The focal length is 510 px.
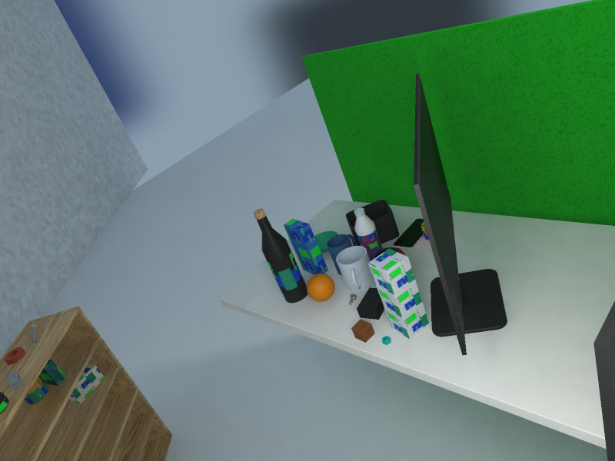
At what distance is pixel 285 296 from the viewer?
152.3 cm

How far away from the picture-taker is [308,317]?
1435mm

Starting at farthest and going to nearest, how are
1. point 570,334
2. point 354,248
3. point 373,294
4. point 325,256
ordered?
1. point 325,256
2. point 354,248
3. point 373,294
4. point 570,334

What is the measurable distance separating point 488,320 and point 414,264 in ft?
1.085

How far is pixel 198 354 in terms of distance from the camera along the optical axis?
267.4 cm

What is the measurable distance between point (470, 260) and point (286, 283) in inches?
20.44

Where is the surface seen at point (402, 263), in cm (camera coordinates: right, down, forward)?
(21.3, 7.3, 115.0)

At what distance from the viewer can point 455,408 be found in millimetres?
1858

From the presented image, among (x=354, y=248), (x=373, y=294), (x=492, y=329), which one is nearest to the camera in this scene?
(x=492, y=329)

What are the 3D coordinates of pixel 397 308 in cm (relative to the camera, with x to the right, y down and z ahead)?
(20.7, 18.1, 118.8)

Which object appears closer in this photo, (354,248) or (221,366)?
(354,248)

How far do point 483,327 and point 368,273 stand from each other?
371mm

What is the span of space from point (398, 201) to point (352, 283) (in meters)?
0.594

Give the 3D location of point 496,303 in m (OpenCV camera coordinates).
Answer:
(0.446, 0.172, 1.213)

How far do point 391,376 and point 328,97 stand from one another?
1.134m

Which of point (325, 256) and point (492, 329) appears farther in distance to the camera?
point (325, 256)

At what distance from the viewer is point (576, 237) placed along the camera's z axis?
1.324 metres

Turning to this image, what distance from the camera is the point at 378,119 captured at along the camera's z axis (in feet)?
5.789

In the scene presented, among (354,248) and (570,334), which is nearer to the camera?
(570,334)

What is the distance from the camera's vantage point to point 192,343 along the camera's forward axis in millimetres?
2781

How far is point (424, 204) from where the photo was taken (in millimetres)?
808

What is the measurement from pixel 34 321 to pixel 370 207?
131.6cm

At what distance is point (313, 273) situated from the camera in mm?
1609
